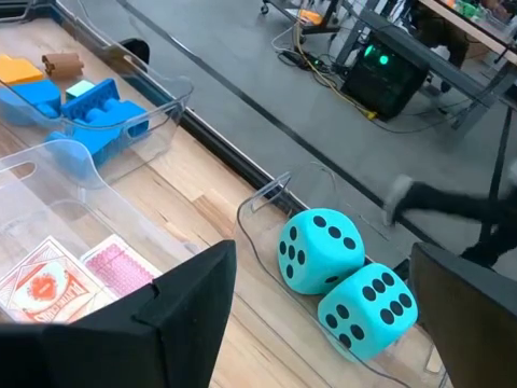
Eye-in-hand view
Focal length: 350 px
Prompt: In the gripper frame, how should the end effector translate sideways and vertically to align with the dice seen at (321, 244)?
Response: 0.023 m to the right; 0.135 m down

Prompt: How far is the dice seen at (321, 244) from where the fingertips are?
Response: 0.289 m

